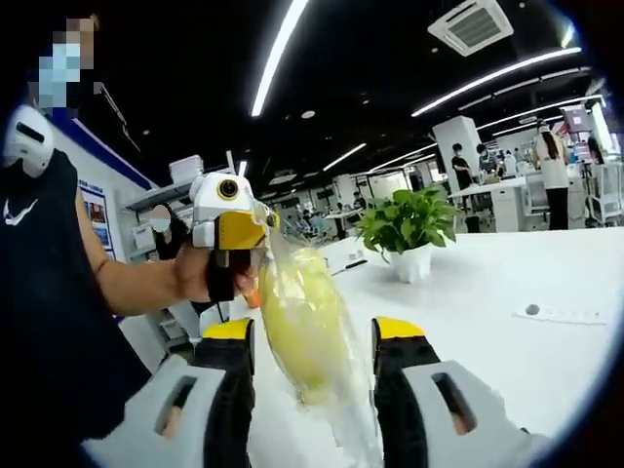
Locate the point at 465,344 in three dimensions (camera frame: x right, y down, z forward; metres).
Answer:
(0.304, 0.230, 0.279)

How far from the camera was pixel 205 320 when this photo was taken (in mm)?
1046

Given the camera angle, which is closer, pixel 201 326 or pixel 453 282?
pixel 453 282

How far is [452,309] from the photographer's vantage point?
40.7cm

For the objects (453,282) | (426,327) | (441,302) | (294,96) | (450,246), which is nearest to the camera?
(426,327)

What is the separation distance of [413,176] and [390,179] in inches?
26.21

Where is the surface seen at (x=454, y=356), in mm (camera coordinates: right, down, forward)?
(270, 242, 267)

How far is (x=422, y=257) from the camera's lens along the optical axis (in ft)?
2.01

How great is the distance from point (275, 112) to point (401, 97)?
7.482 ft

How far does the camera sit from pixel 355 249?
1.37 meters

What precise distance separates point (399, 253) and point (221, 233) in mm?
605

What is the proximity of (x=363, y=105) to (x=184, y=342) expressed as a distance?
4.48 m

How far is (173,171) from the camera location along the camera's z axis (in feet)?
6.21

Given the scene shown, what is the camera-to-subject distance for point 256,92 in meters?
2.03

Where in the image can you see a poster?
(100, 210)

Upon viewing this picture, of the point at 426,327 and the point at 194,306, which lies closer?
the point at 426,327

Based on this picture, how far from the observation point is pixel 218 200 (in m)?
0.21

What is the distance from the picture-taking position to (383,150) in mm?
5188
